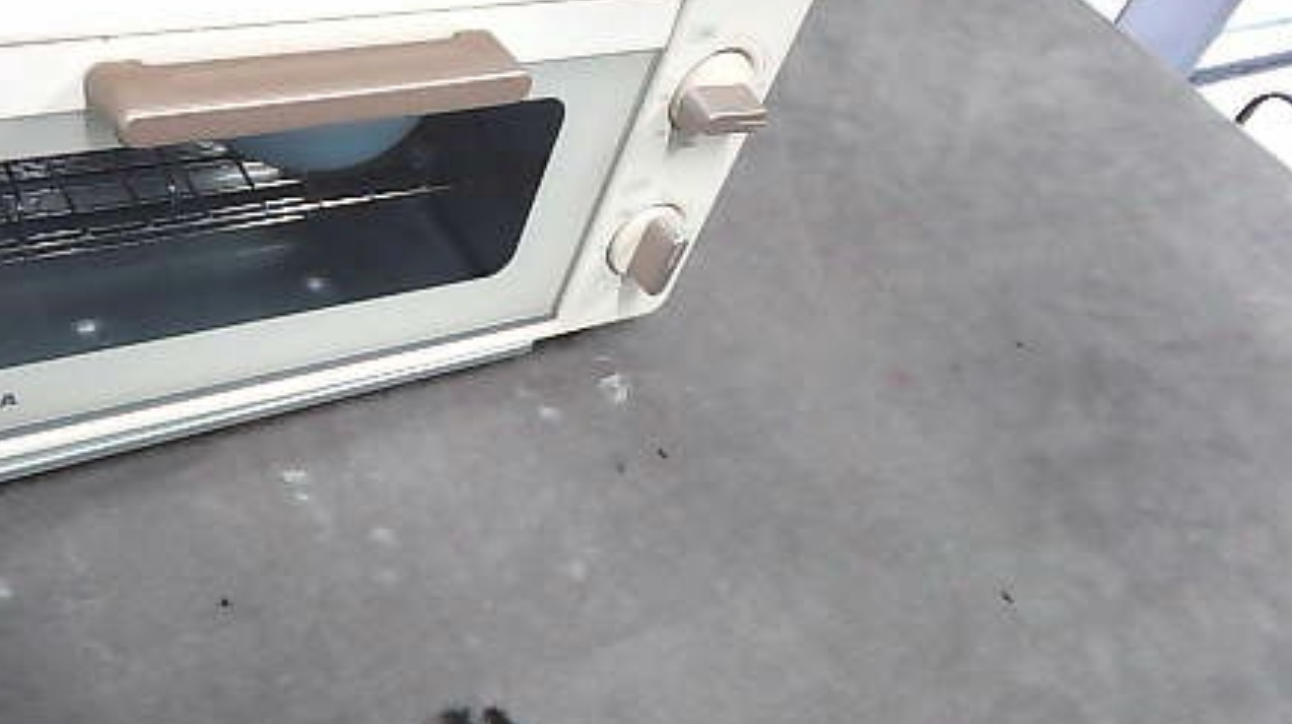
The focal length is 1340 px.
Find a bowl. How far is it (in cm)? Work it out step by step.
Position in the image: (347, 146)
Opposite edges: (251, 158), (401, 140)
Span in the image = √((401 - 251)² + (158 - 140)²) = 151 px
Physical span ≈ 5.5 cm
Depth = focal length · physical span / span in the image = 1340 · 5.5 / 151 = 48.8 cm
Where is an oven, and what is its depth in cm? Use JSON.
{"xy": [217, 101], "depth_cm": 37.6}
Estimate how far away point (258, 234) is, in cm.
50.8
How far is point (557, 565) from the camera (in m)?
0.550
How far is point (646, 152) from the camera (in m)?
0.527
